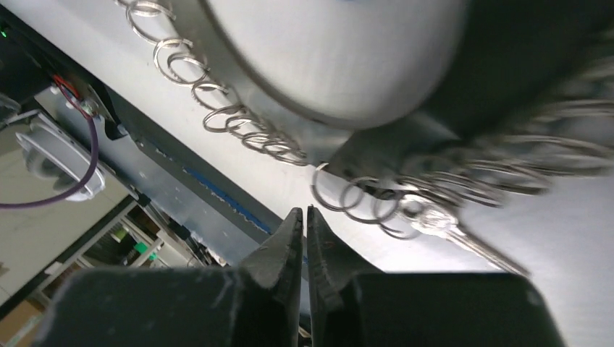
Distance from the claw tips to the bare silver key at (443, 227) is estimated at 6.3 cm.
